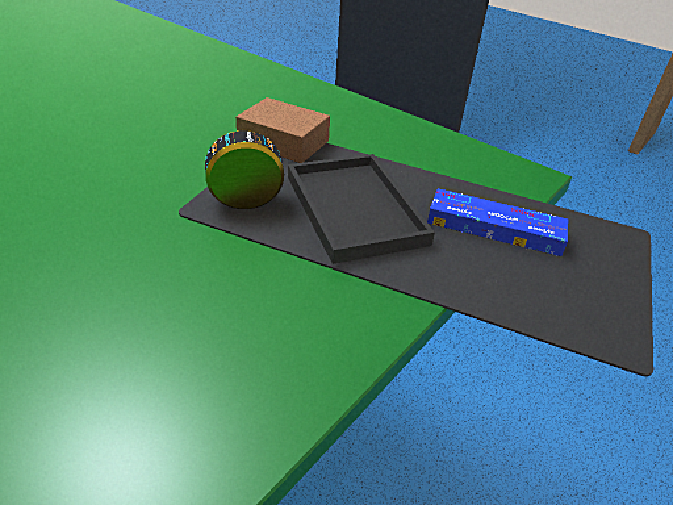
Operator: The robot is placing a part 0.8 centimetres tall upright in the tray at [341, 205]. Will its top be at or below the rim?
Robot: yes
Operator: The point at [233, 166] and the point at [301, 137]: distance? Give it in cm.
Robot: 13.4 centimetres
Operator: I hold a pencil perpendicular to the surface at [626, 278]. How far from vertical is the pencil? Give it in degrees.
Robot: 0°
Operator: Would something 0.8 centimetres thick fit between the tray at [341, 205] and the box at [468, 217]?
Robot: yes
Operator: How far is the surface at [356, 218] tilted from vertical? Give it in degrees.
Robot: 90°
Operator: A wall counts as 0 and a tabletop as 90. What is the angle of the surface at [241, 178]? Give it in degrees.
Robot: 0°
